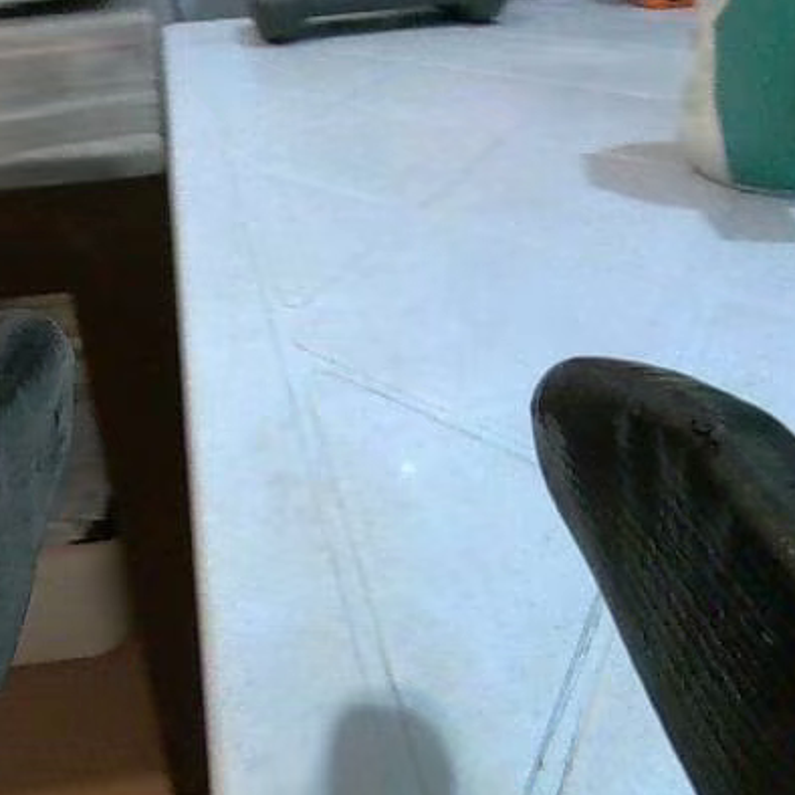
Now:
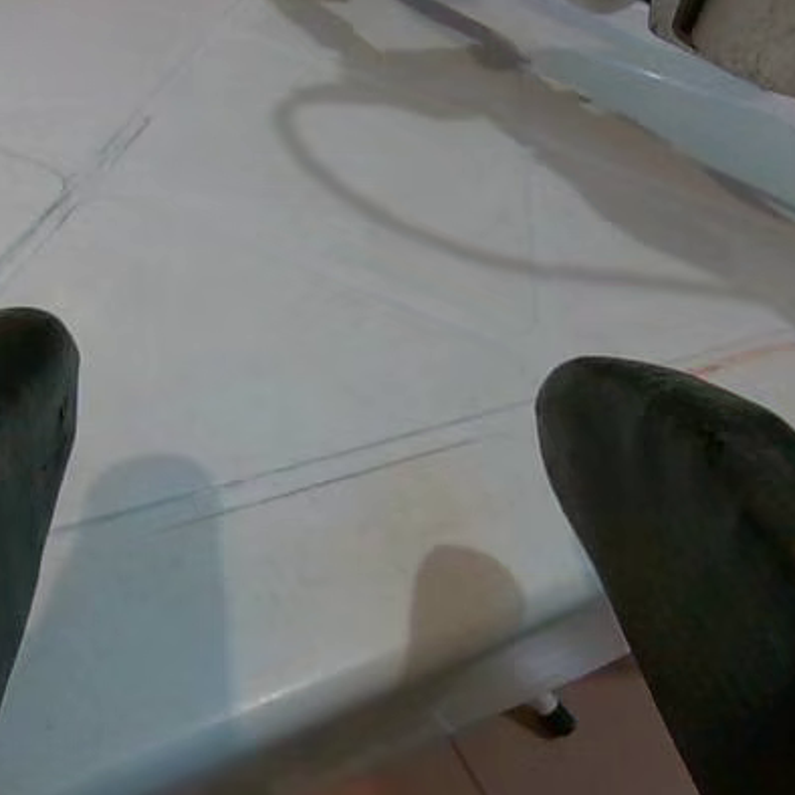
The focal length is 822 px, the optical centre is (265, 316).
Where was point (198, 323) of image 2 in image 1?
hidden
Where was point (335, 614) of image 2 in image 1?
out of view
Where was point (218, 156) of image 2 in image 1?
hidden
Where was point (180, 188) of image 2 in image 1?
hidden
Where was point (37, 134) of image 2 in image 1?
hidden
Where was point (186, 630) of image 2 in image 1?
out of view
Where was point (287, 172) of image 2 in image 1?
out of view
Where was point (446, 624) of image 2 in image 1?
out of view
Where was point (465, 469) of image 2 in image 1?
out of view
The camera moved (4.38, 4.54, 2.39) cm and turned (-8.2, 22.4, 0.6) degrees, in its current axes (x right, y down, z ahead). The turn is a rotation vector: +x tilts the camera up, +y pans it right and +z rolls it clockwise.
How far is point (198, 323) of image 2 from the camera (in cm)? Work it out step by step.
Same point in image 1: hidden, so can't triangulate
Depth by eye ≈ 15.9 cm
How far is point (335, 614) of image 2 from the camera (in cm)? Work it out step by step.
Same point in image 1: out of view, so can't triangulate
Depth by eye ≈ 11.7 cm
